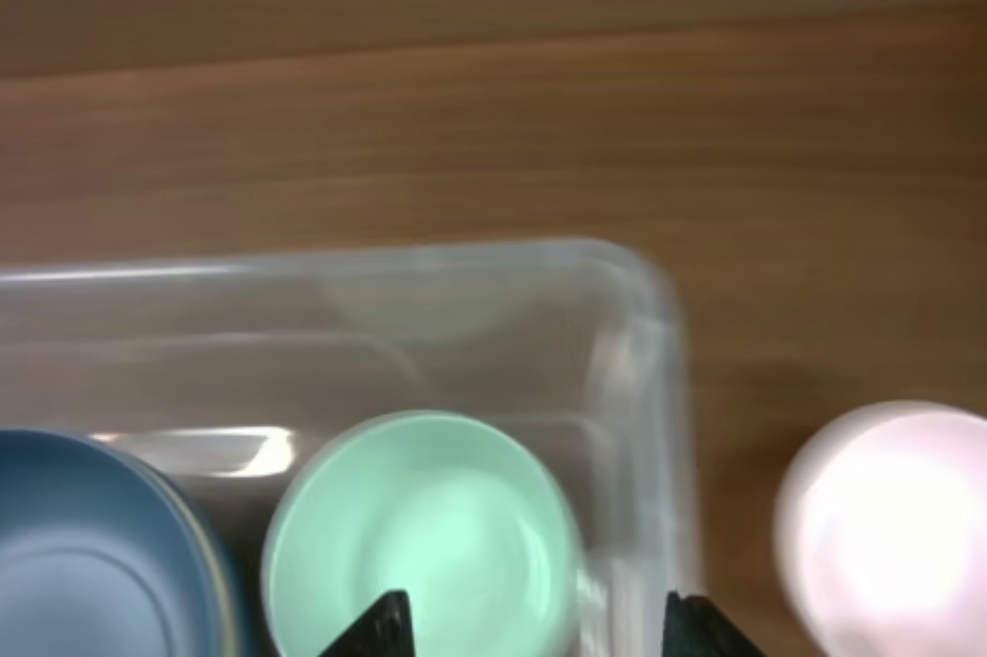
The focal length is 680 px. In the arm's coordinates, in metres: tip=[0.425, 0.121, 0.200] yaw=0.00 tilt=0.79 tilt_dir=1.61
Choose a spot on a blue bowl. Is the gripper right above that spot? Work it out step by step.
Blue bowl: pixel (67, 609)
Spot straight below the gripper: (577, 630)
Gap right in the picture ≈ -0.213 m
Gap up in the picture ≈ 0.005 m
Picture right, in the arm's axes = (cos(yaw), sin(yaw)) = (cos(0.00), sin(0.00)) = (1.000, 0.000)
Picture up, in the arm's axes = (-sin(yaw), cos(yaw)) = (0.000, 1.000)
Move = gap right × picture right + gap up × picture up = -0.213 × (1.000, 0.000) + 0.005 × (0.000, 1.000) = (-0.213, 0.005) m
Target = tip + move = (0.425, 0.121) + (-0.213, 0.005) = (0.212, 0.126) m
Length of the move = √((-0.213)² + 0.005²) = 0.213 m
Lined up (within 0.02 m)? 0.213 ≥ 0.02, so no
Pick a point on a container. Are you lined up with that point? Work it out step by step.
Container: pixel (216, 363)
Spot straight below the gripper: (577, 630)
Gap right in the picture ≈ -0.144 m
Gap up in the picture ≈ 0.098 m
Picture right, in the arm's axes = (cos(yaw), sin(yaw)) = (cos(0.00), sin(0.00)) = (1.000, 0.000)
Picture up, in the arm's axes = (-sin(yaw), cos(yaw)) = (0.000, 1.000)
Move = gap right × picture right + gap up × picture up = -0.144 × (1.000, 0.000) + 0.098 × (0.000, 1.000) = (-0.144, 0.098) m
Target = tip + move = (0.425, 0.121) + (-0.144, 0.098) = (0.281, 0.219) m
Length of the move = √((-0.144)² + 0.098²) = 0.174 m
Lined up (within 0.02 m)? 0.174 ≥ 0.02, so no
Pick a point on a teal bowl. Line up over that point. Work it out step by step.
Teal bowl: pixel (425, 511)
Spot straight below the gripper: (577, 630)
Gap right in the picture ≈ -0.064 m
Gap up in the picture ≈ 0.046 m
Picture right, in the arm's axes = (cos(yaw), sin(yaw)) = (cos(0.00), sin(0.00)) = (1.000, 0.000)
Picture up, in the arm's axes = (-sin(yaw), cos(yaw)) = (0.000, 1.000)
Move = gap right × picture right + gap up × picture up = -0.064 × (1.000, 0.000) + 0.046 × (0.000, 1.000) = (-0.064, 0.046) m
Target = tip + move = (0.425, 0.121) + (-0.064, 0.046) = (0.361, 0.167) m
Length of the move = √((-0.064)² + 0.046²) = 0.079 m
Already lined up (within 0.02 m)? 0.079 ≥ 0.02, so no
